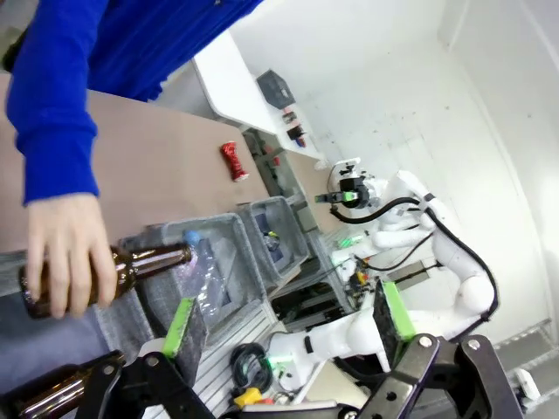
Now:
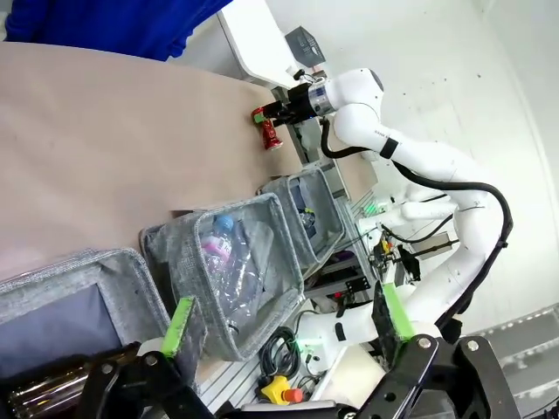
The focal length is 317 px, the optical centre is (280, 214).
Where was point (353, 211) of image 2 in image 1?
[326, 244]
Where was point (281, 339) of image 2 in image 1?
[252, 355]
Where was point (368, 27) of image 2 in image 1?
[338, 68]
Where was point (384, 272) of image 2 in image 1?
[361, 302]
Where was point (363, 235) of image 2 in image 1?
[337, 266]
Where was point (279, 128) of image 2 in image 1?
[246, 162]
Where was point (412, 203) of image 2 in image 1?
[384, 232]
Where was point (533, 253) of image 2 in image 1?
[513, 274]
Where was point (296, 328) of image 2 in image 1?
[268, 346]
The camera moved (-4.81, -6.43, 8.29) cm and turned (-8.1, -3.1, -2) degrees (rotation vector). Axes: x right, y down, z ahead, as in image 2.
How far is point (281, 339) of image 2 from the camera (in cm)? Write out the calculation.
Match in image 1: (252, 355)
Lens distortion: too large to triangulate
Depth ≈ 86.0 cm
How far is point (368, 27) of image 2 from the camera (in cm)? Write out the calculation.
Match in image 1: (338, 68)
Lens distortion: too large to triangulate
Depth ≈ 279.5 cm
